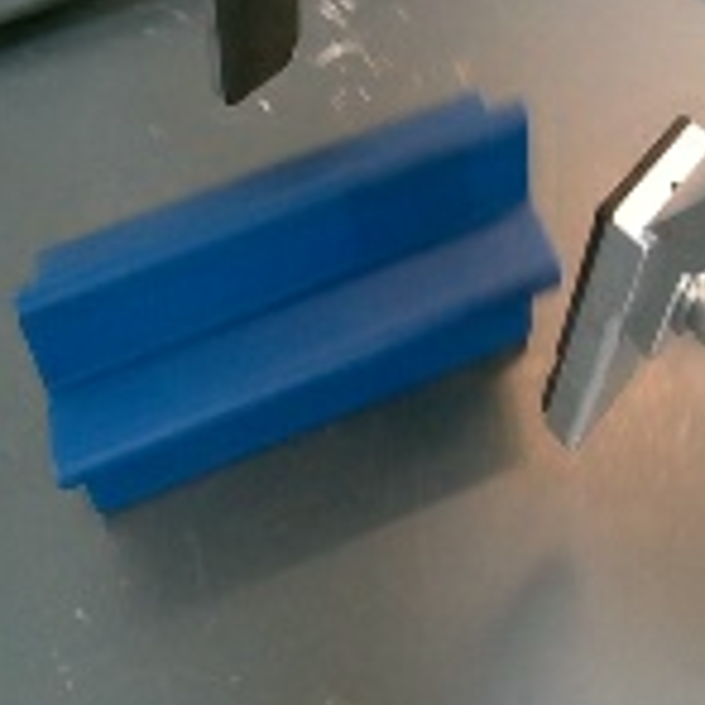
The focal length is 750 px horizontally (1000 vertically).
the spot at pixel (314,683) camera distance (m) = 0.14
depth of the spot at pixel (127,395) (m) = 0.14
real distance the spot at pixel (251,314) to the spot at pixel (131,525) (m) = 0.04
